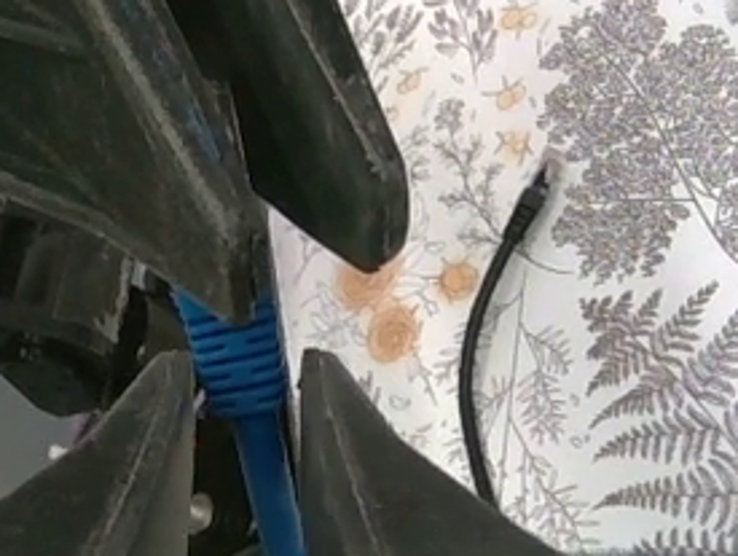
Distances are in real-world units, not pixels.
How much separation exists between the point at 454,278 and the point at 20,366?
19.5 centimetres

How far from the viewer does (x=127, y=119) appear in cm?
11.5

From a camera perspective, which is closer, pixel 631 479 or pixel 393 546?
pixel 393 546

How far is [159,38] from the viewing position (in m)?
0.111

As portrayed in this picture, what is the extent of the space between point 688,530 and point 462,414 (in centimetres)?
10.1

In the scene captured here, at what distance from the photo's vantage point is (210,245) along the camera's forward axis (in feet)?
0.359

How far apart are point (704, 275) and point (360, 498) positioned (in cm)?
33.1

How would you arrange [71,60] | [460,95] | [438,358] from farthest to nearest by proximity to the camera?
[460,95] → [438,358] → [71,60]

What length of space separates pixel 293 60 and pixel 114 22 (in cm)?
2.0

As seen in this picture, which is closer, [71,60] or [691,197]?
[71,60]

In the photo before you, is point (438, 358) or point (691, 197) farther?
point (438, 358)

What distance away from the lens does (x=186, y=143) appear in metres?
0.108

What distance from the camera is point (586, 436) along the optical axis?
40.2 centimetres

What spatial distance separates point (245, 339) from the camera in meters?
0.136

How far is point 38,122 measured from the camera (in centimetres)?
14.1

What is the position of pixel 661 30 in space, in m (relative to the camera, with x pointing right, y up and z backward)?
(0.123, 0.105, -0.459)

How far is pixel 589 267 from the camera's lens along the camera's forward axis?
43.3 centimetres

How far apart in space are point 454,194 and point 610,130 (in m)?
0.078

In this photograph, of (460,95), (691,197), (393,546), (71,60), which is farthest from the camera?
(460,95)

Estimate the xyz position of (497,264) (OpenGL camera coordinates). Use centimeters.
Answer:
(5.3, 0.6, -44.8)

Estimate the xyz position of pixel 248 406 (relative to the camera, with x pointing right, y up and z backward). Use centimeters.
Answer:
(-1.6, -1.7, -13.9)

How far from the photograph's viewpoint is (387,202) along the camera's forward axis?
11.5 cm

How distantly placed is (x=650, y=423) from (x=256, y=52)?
300 millimetres
